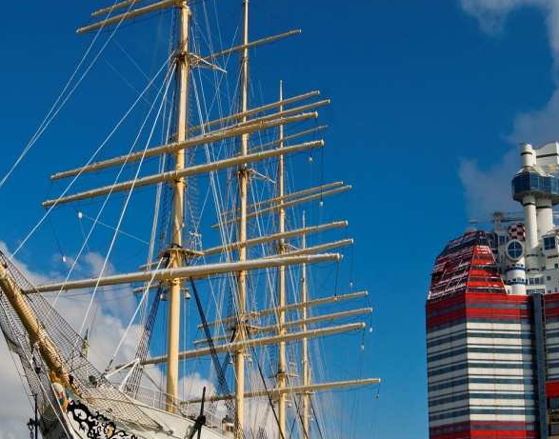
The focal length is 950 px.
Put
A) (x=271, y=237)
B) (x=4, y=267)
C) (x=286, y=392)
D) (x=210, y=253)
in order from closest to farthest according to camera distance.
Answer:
(x=4, y=267)
(x=210, y=253)
(x=271, y=237)
(x=286, y=392)

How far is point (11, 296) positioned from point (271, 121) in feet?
72.0

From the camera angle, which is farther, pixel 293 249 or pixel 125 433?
pixel 293 249

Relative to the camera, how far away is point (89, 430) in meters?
35.5

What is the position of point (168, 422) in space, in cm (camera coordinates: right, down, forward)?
(-440, 802, 3735)

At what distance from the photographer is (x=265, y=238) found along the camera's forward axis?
59.1 m

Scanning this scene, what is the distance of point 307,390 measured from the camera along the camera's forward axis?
75384mm

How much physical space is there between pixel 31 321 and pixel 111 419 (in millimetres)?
4814

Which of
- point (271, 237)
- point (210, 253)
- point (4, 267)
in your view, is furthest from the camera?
point (271, 237)

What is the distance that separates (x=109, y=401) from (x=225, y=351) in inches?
1043

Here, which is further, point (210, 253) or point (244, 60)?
point (244, 60)

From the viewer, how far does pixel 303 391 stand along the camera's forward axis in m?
75.9

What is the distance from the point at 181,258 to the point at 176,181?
420 cm

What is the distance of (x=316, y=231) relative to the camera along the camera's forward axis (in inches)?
2792

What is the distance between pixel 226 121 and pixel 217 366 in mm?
20446

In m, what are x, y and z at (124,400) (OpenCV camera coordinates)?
(-5.93, 6.92, 36.18)

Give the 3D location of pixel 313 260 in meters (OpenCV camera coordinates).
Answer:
(1.60, 1.92, 44.34)

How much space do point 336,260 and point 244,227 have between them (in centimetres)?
1717

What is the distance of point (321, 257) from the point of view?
145 ft

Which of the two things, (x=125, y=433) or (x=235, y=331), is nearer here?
(x=125, y=433)

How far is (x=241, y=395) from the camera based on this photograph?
61540 millimetres

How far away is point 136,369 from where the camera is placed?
4080 cm

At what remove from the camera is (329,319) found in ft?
243
